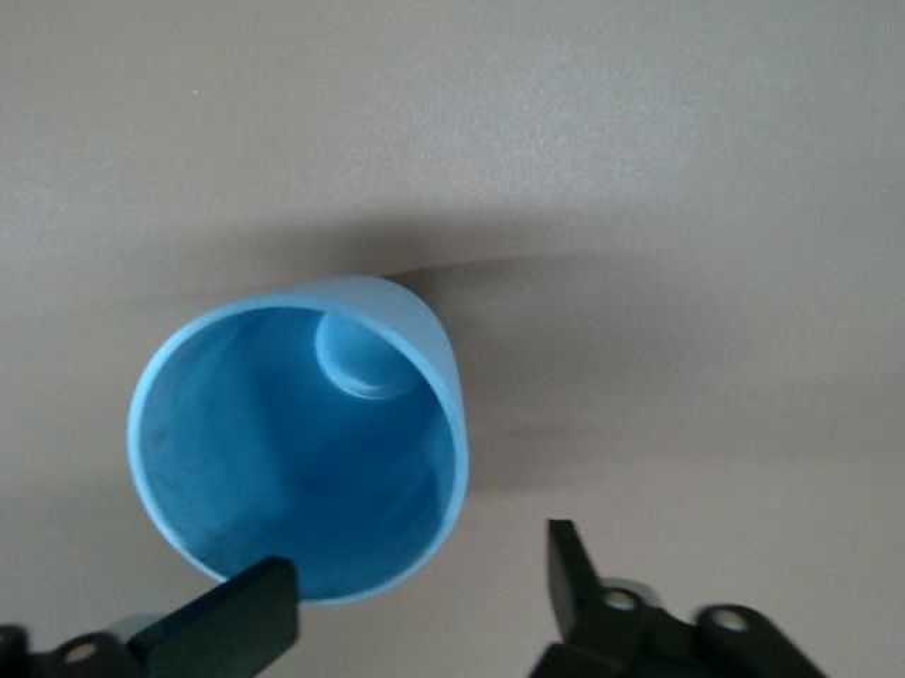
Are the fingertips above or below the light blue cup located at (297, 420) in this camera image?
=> below
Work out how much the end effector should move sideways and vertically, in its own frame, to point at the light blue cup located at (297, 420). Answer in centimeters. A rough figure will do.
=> 5 cm left / 2 cm up
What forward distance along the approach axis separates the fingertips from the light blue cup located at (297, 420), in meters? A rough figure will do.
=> 0.05 m
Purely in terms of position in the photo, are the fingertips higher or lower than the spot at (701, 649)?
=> higher
